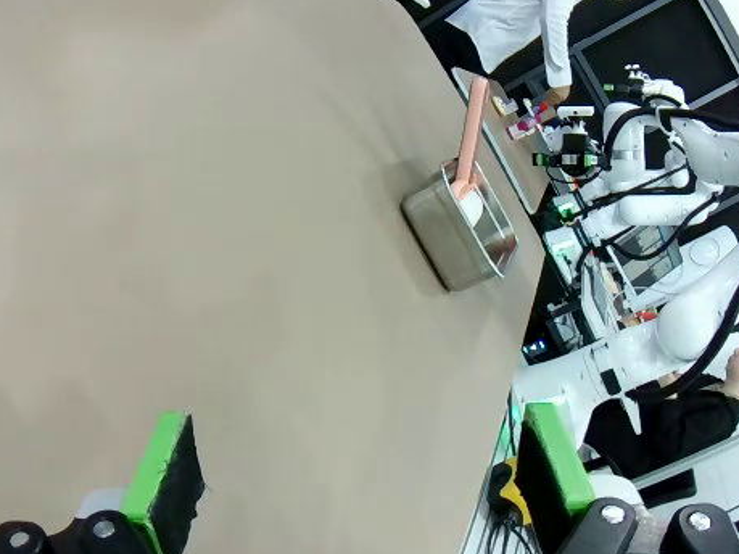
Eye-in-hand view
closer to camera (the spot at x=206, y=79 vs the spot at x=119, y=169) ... the spot at x=119, y=169
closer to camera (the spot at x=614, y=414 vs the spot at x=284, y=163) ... the spot at x=284, y=163
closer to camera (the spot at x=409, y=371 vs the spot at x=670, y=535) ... the spot at x=670, y=535
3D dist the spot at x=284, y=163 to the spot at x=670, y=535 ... 0.365 m
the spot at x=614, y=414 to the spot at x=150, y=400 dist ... 2.452 m
